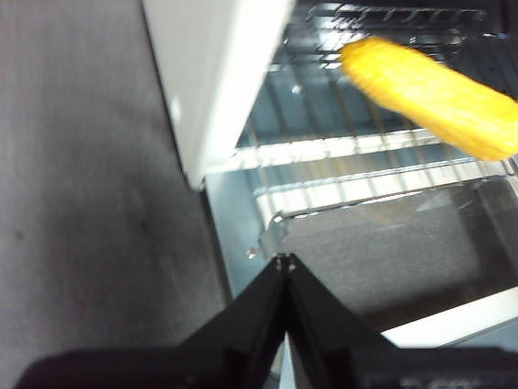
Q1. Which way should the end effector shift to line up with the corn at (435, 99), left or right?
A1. Right.

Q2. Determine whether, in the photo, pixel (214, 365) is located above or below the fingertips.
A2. Below.

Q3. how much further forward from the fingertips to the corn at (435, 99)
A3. 13.1 cm.

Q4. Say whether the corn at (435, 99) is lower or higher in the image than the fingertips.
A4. Higher.

